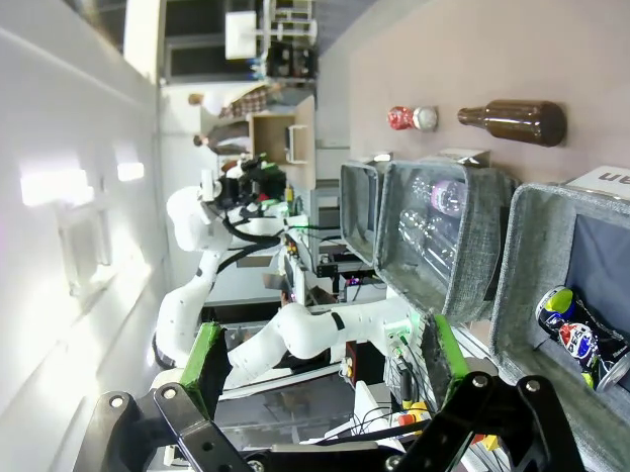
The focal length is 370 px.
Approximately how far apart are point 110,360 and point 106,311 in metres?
0.438

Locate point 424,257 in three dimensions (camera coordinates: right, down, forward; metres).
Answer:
(0.212, 0.041, 0.693)

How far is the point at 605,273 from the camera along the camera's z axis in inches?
12.06

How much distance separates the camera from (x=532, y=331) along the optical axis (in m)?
0.410

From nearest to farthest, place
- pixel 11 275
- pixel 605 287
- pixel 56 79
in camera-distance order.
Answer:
1. pixel 605 287
2. pixel 11 275
3. pixel 56 79

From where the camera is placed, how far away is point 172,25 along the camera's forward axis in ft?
15.525

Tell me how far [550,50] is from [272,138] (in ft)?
7.857

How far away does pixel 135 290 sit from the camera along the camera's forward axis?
3711 millimetres

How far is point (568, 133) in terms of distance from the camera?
350 millimetres

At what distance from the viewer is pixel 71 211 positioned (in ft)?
7.867

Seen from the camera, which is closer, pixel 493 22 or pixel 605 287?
pixel 605 287

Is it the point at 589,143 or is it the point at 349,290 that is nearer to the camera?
the point at 589,143

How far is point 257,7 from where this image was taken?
4933mm

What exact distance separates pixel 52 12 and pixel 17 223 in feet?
5.175

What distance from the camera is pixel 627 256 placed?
27.5 cm

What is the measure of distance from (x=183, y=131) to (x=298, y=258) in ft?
11.437

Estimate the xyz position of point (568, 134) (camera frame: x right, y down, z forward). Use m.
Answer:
(0.301, -0.121, 0.351)

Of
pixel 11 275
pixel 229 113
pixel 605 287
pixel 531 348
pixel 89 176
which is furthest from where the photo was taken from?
pixel 229 113

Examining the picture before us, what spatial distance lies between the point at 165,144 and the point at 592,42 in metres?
5.495

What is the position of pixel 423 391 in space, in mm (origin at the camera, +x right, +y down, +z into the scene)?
(325, 466, 1003)

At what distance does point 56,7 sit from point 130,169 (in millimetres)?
2251

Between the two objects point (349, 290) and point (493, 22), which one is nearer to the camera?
point (493, 22)

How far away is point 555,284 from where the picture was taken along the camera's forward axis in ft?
1.245
